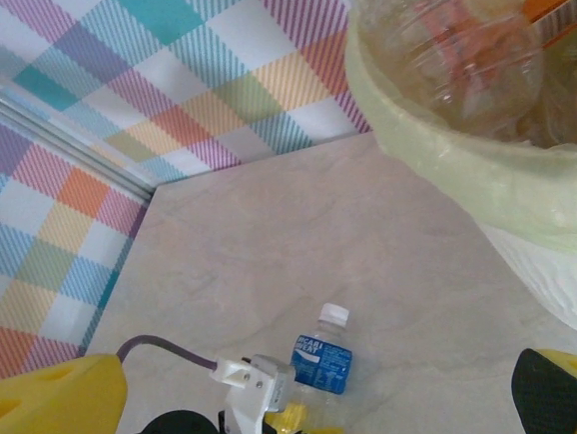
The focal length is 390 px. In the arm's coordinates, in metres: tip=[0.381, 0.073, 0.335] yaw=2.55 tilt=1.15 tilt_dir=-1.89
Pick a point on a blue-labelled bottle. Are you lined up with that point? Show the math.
Blue-labelled bottle: at (321, 361)
Going straight down, the gripper lands: below the picture
Gap right in the picture ≈ -0.161 m
Gap up in the picture ≈ 0.095 m
Picture right, in the arm's axes = (cos(yaw), sin(yaw)) = (cos(2.55), sin(2.55)) = (-0.830, 0.558)
Picture up, in the arm's axes = (-sin(yaw), cos(yaw)) = (-0.558, -0.830)
Move = gap right * picture right + gap up * picture up = -0.161 * (-0.830, 0.558) + 0.095 * (-0.558, -0.830) = (0.081, -0.169) m
Target = tip + move = (0.381, 0.073) + (0.081, -0.169) = (0.462, -0.096) m
Length of the move = sqrt(0.081^2 + (-0.169)^2) = 0.187 m
Lined up (within 0.02 m)? 0.187 >= 0.02, so no
